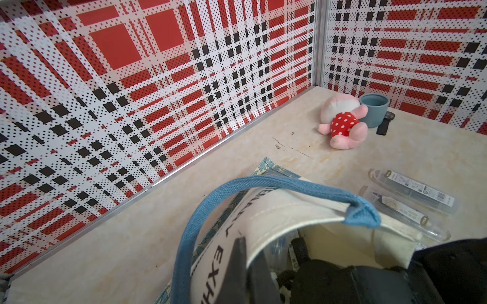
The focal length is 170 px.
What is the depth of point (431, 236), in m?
0.310
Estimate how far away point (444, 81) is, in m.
0.488
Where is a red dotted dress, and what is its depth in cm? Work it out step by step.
Pixel: (344, 121)
Edge pixels: (333, 118), (349, 131)
Size in the image = √((349 - 333)² + (131 - 118)²) = 21 px
Physical size ≈ 5.5 cm
Depth = focal length · physical size / size in the image = 170 · 5.5 / 21 = 44.5 cm
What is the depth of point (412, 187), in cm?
37.0
